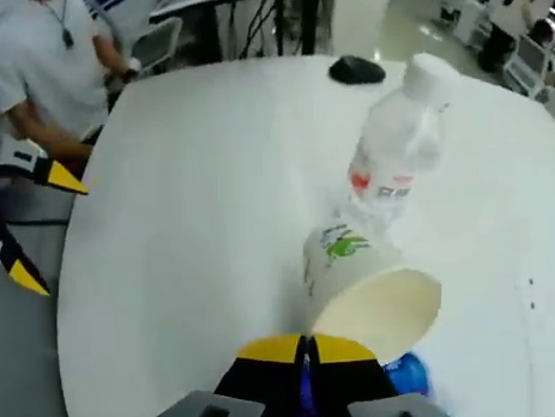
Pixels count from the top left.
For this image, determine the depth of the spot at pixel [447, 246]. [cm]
23.3
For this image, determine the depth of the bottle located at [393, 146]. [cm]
14.0
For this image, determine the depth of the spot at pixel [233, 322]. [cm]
20.8
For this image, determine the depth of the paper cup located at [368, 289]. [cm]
9.5
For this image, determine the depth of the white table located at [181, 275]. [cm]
23.0
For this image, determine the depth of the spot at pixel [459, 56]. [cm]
198.9
